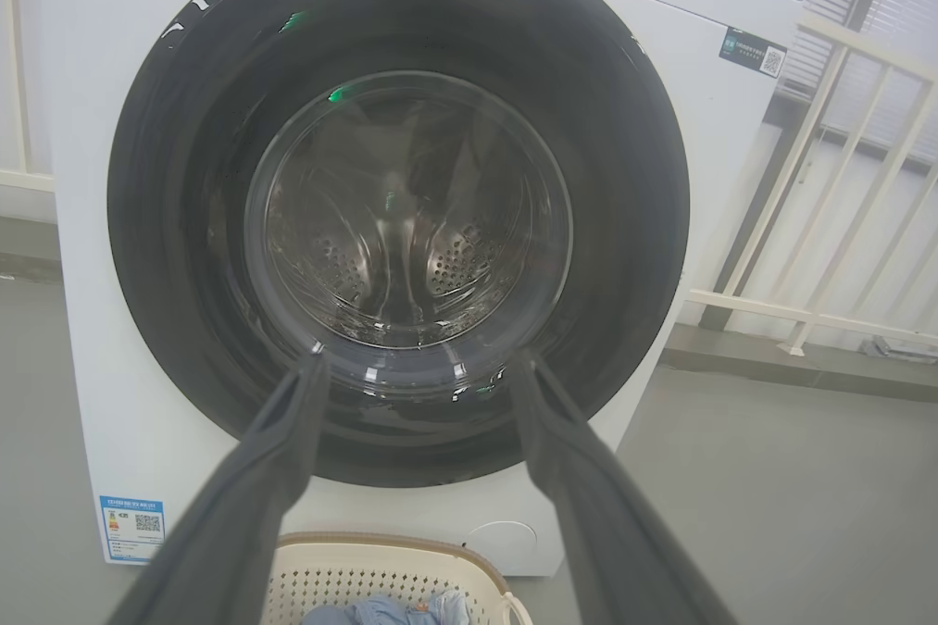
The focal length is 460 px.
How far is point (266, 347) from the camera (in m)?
0.431
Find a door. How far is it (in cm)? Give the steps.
Pixel: (626, 199)
Opposite edges: (108, 222), (688, 222)
Span in pixels = 688 - 108 = 580 px
True span ≈ 47.8 cm
Depth = focal length × true span / span in pixels = 460 × 47.8 / 580 = 37.9 cm
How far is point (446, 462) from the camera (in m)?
0.474
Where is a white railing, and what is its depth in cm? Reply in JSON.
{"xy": [857, 237], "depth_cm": 150.3}
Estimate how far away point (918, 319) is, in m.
1.684
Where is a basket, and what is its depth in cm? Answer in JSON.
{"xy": [395, 564], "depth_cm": 52.6}
